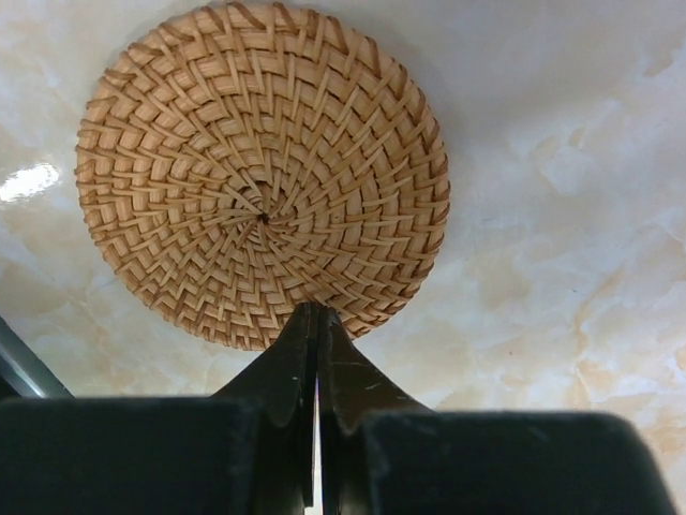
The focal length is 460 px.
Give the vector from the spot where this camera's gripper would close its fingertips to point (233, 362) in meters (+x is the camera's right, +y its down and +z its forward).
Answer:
(-0.032, 0.020, 0.021)

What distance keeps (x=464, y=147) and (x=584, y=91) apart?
0.032m

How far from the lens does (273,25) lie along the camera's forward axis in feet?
0.358

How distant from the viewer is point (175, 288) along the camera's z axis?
0.474 feet

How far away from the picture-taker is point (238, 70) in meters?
0.114

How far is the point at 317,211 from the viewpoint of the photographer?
13.1cm

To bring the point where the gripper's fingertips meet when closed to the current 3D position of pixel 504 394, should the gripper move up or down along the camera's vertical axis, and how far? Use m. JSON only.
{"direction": "down", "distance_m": 0.032}

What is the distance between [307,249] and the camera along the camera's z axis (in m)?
0.137

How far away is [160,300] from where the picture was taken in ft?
0.479

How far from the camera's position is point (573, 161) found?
131 mm

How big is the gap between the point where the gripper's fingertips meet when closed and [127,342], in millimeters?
74

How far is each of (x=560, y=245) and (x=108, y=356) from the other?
16.2 cm

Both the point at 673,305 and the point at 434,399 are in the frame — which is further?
the point at 434,399

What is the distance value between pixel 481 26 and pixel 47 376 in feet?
0.631

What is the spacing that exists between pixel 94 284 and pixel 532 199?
14.3 centimetres

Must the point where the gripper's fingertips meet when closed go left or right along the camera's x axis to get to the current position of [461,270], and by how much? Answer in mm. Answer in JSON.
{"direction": "right", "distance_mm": 46}

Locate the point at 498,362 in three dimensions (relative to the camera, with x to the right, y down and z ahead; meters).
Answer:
(0.056, 0.038, 0.170)

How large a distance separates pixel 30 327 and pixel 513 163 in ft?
0.568

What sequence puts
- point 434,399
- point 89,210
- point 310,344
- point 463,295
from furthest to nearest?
point 434,399 → point 463,295 → point 89,210 → point 310,344

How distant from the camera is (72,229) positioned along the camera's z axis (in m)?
0.141

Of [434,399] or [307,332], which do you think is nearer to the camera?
[307,332]

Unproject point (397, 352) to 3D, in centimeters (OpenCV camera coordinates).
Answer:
(1.9, 3.4, 16.7)

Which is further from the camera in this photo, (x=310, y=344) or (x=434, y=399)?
(x=434, y=399)

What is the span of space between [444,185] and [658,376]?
116mm

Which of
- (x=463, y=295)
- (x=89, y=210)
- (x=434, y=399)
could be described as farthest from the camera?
(x=434, y=399)

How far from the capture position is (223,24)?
0.360 feet

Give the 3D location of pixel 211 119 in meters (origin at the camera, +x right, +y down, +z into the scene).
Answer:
(-0.034, -0.036, 0.119)
